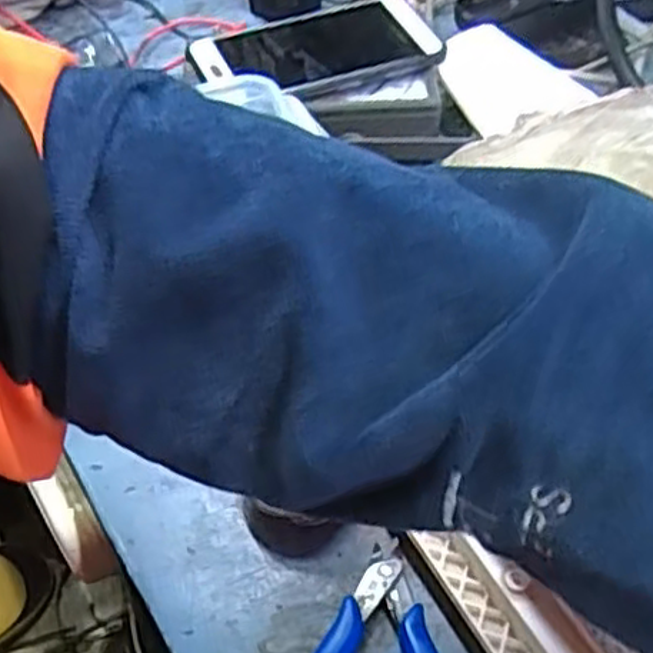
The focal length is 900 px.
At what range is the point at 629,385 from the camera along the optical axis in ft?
0.62

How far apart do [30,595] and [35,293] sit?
1027 millimetres

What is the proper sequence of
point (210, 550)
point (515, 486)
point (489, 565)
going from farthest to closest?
1. point (210, 550)
2. point (489, 565)
3. point (515, 486)

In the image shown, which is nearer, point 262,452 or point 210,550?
point 262,452

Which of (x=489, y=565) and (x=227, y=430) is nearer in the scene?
(x=227, y=430)

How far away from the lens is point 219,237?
0.22m

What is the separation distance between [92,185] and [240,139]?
40mm

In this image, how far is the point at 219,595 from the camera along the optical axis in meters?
0.39

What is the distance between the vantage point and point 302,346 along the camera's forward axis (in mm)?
218

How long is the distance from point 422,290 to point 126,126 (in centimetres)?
9.0

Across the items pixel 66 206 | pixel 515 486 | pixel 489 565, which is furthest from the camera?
pixel 489 565

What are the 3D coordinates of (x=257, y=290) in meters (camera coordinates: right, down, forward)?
(-0.017, -0.008, 0.221)

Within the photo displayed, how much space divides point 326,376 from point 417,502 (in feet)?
0.13

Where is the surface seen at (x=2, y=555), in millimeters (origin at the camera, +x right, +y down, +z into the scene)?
(-444, 312, 1184)

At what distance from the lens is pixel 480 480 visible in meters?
0.20

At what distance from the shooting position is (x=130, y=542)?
40.6cm

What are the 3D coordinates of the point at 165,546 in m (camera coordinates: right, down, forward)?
(-0.075, 0.102, 0.408)

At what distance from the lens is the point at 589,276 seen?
201mm

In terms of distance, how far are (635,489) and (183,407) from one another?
0.11 m

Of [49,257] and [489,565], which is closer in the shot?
[49,257]

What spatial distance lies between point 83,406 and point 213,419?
0.05 metres

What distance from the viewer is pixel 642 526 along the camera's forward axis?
0.606ft

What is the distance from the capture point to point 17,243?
0.23 meters
